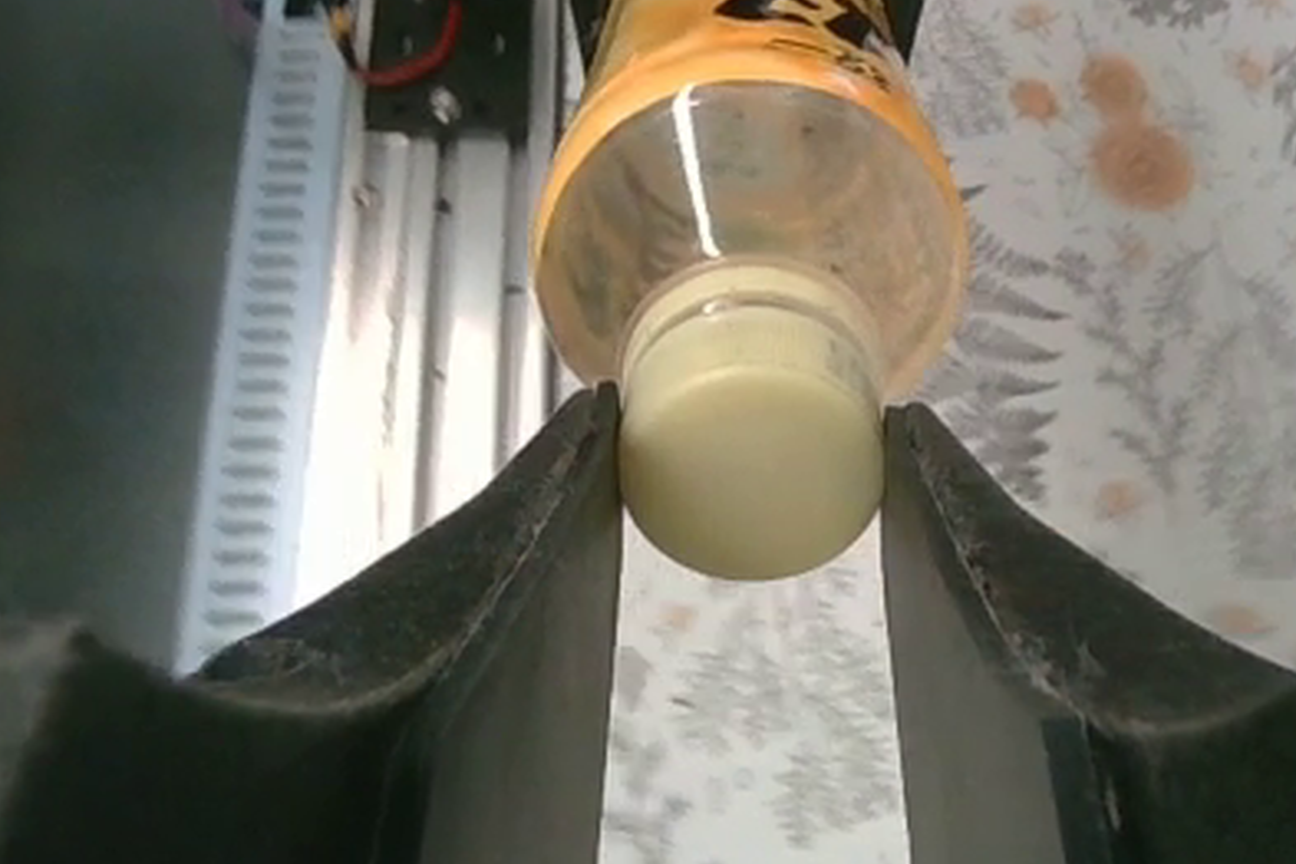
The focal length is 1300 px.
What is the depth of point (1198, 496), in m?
0.514
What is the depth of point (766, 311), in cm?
14.7
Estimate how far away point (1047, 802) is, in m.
0.062
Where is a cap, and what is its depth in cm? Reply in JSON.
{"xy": [746, 377], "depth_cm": 14.0}
